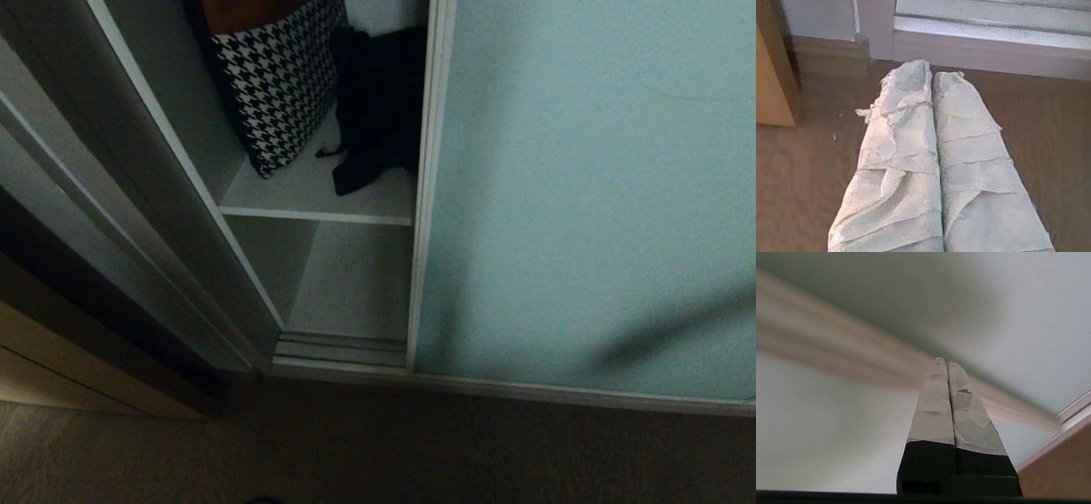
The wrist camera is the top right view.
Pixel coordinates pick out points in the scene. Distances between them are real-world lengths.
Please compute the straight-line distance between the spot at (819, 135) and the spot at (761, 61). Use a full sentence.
The distance from the spot at (819, 135) to the spot at (761, 61) is 19.7 centimeters.
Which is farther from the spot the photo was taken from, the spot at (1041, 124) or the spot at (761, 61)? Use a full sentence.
Given the spot at (1041, 124) and the spot at (761, 61), the farther one from the lens is the spot at (1041, 124).
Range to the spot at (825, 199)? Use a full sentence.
Seen from the camera, the spot at (825, 199) lies at a depth of 71.7 centimeters.
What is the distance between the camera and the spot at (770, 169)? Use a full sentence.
The distance from the camera to the spot at (770, 169) is 72.4 centimeters.
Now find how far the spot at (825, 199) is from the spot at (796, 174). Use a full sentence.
The distance of the spot at (796, 174) from the spot at (825, 199) is about 5.2 centimeters.
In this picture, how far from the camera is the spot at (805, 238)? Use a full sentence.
The camera depth at the spot at (805, 238) is 69.4 centimeters.
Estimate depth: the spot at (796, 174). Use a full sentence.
From where the picture was taken, the spot at (796, 174) is about 72.6 centimeters away.
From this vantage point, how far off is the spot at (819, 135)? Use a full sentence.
The picture puts the spot at (819, 135) at a depth of 75.0 centimeters.
